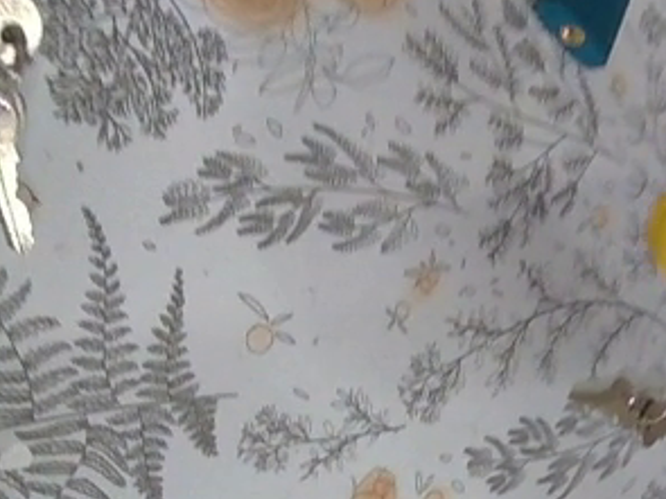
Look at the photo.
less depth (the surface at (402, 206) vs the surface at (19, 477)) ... surface at (19, 477)
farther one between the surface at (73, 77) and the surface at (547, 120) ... surface at (547, 120)
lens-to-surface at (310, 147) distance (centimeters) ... 25.4
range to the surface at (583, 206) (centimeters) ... 33.2
